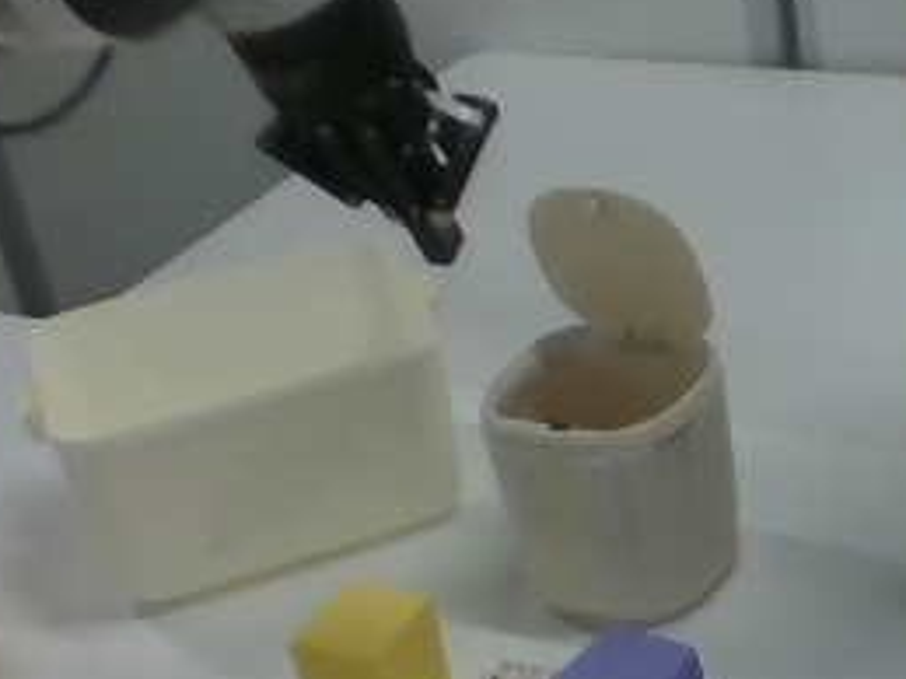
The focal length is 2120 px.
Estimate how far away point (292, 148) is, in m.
1.027
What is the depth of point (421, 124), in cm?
98.5
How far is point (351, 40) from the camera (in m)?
0.936
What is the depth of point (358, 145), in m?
1.010
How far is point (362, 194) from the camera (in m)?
1.042
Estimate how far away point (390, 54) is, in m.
0.956
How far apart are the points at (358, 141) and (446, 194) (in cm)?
4.8
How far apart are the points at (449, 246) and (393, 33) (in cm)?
13.4
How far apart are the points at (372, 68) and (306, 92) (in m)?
0.032
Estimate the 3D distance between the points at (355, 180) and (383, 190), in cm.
1.5
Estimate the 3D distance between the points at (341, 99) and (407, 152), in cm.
5.7
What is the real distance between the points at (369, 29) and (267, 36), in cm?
4.4
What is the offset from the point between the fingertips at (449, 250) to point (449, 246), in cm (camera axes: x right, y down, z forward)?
0.2, 0.0, -1.5
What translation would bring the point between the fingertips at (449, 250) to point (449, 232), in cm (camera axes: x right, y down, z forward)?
0.3, -0.5, -2.4
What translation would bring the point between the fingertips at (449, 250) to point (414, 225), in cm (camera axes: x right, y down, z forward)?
-1.4, -0.8, -2.7
